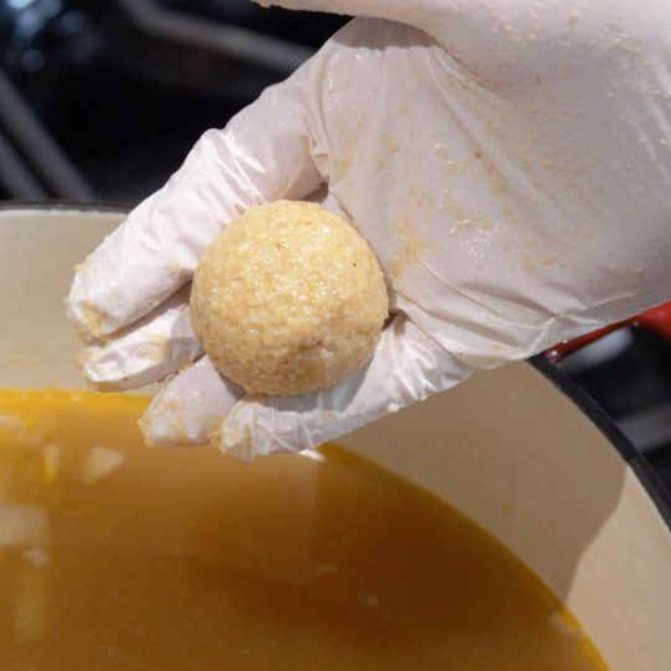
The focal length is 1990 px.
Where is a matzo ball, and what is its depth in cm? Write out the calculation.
Location: (289, 298)
Edge pixels: (200, 338), (376, 262)
Apparent size = √((376 − 200)² + (338 − 262)²) = 192 px
Actual size ≈ 4.1 cm
Depth = focal length × actual size ÷ apparent size = 1990 × 4.1 ÷ 192 = 42.5 cm
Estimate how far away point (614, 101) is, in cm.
40.5
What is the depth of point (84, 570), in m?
0.494
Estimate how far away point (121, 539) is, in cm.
50.5
